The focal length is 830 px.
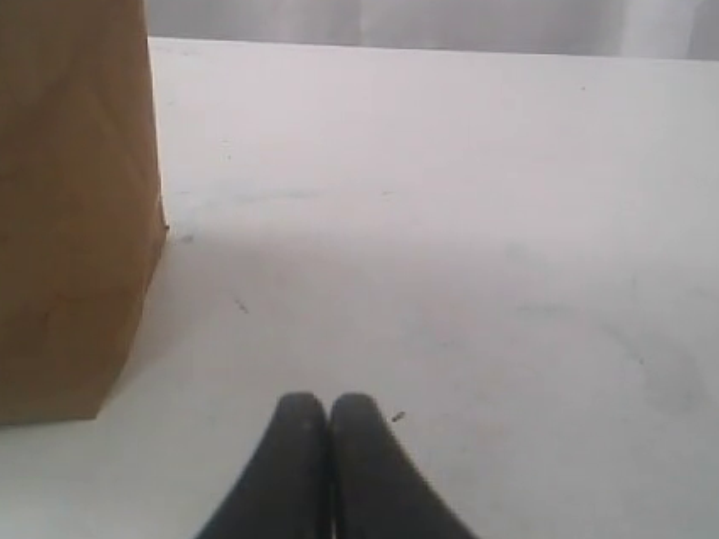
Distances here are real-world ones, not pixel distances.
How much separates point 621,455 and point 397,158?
0.865 feet

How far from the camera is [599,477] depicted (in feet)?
1.133

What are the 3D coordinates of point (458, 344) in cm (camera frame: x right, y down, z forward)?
(4.7, 3.6, 40.6)

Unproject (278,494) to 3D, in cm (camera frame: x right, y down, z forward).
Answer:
(-0.9, 2.4, 8.9)

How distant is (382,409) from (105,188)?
0.495 feet

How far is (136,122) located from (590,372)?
0.772ft

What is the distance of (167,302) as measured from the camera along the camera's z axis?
422 millimetres

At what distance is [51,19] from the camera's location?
0.961 feet

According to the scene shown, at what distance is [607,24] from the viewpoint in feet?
2.570

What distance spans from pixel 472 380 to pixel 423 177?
0.186 meters

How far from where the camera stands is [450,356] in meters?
0.398

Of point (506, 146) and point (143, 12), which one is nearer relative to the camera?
point (143, 12)

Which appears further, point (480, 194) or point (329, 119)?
point (329, 119)

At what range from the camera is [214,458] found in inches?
13.46

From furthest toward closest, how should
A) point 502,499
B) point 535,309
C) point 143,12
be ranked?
point 535,309 > point 143,12 > point 502,499

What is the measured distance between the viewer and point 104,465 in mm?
336

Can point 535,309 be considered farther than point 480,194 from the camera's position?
No

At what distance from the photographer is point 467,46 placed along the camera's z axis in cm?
80.6

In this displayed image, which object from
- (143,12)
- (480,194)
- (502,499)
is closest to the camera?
(502,499)

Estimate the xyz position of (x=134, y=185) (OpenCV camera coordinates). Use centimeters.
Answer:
(-10.0, -3.7, 36.7)

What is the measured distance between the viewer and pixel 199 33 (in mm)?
812

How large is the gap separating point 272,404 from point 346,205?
17.1cm

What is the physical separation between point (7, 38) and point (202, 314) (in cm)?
17.9
